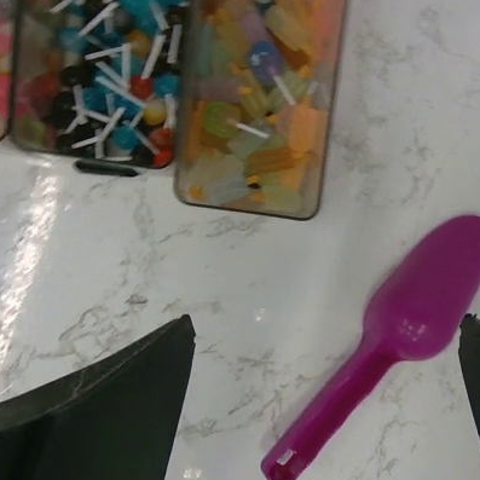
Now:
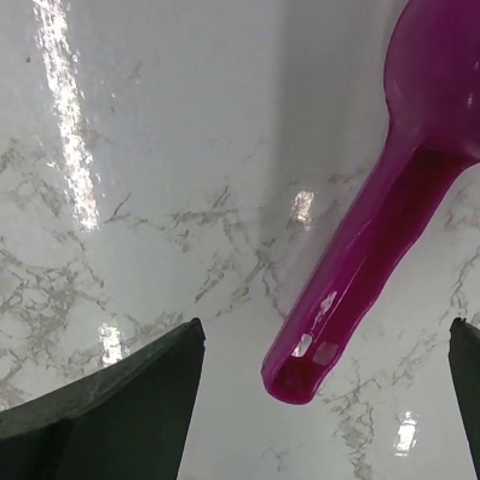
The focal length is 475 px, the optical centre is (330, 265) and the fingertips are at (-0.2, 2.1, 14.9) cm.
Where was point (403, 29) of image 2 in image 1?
[378, 297]
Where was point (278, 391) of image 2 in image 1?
[271, 477]
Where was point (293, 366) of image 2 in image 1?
[278, 469]
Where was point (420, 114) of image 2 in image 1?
[380, 332]
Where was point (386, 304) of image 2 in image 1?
[338, 443]
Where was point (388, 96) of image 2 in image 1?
[365, 323]
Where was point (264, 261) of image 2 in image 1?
[277, 397]
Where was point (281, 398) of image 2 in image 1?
out of view
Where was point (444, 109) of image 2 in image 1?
[390, 332]
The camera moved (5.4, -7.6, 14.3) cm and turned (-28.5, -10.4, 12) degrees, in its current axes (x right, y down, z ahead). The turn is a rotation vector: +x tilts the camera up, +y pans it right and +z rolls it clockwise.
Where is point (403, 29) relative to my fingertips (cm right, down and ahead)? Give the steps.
In image 1: (378, 297)
Lens distortion: small
With the camera's turn undone = (378, 297) rotated by (28.5, 10.4, -12) degrees = (458, 21)
Parallax in x = 458 - 403 = 55 px
Pixels from centre = 458 - 330 = 128 px
Depth = (focal length × move right - pixels from centre × move ahead) / parallax = (475 × 5.4 - 128 × 14.3) / 55 = (2565 - 1830.4) / 55 = 734.6 / 55 = 13.4 cm
Right of the camera = (x - centre x) × depth / focal length = (403 - 330) × 13.4 / 475 = 2.1 cm
Down from the camera = (y - centre y) × depth / focal length = (29 - 265) × 13.4 / 475 = -6.7 cm
From the fingertips = (right, down, depth) - fingertips = (2.1, -6.7, 13.4) - (-0.2, 2.1, 14.9) = (2.3, -8.8, -1.5) cm
Would the fingertips close on that exact spot? no
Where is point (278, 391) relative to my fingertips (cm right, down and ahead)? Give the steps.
In image 1: (271, 477)
Lens distortion: small
With the camera's turn undone = (271, 477) rotated by (28.5, 10.4, -12) degrees = (378, 227)
Parallax in y = 227 - 391 = -164 px
Pixels from centre = 227 - 265 = -38 px
Depth = (focal length × move down - pixels from centre × move ahead) / parallax = (475 × (-7.6) - (-38) × 14.3) / (-164) = (-3610 - (-543.4)) / (-164) = -3066.6 / (-164) = 18.7 cm
Right of the camera = (x - centre x) × depth / focal length = (278 - 330) × 18.7 / 475 = -2.0 cm
Down from the camera = (y - centre y) × depth / focal length = (391 - 265) × 18.7 / 475 = 5.0 cm
From the fingertips = (right, down, depth) - fingertips = (-2.0, 5.0, 18.7) - (-0.2, 2.1, 14.9) = (-1.8, 2.9, 3.8) cm
Would the fingertips close on that exact spot? no
